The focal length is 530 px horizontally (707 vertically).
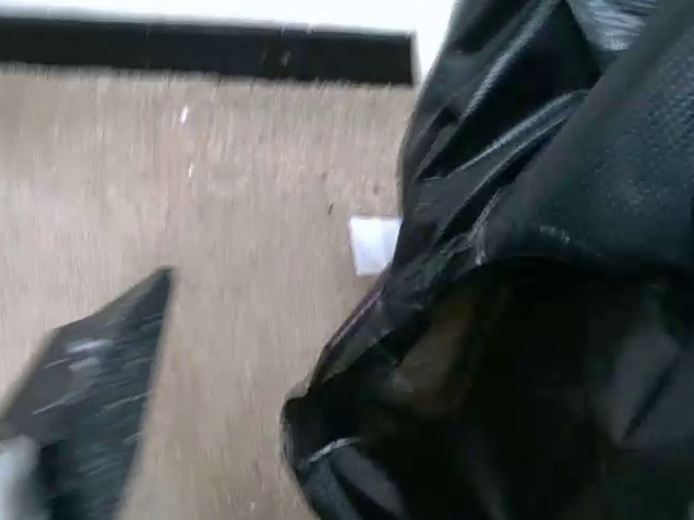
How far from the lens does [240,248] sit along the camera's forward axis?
1.584 feet

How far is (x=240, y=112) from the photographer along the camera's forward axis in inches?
22.27

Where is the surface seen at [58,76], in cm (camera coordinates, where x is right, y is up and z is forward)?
(-30.9, 14.7, 54.4)

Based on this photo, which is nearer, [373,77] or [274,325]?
[274,325]

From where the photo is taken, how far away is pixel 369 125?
1.942 ft

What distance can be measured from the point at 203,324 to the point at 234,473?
0.100m

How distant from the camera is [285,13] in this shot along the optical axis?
0.559 meters

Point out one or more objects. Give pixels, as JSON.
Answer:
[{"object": "bag", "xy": [591, 286]}]

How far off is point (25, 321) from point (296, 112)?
12.15 inches

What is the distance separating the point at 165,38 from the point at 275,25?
0.117 m

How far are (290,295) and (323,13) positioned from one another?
0.800 ft

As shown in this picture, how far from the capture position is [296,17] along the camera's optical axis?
1.846 feet

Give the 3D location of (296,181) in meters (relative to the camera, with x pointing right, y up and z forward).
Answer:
(-0.052, 0.059, 0.533)

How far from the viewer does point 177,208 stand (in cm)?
49.0

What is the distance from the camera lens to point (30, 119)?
510 millimetres

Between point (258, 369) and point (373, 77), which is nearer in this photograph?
point (258, 369)

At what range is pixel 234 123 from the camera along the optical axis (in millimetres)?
557
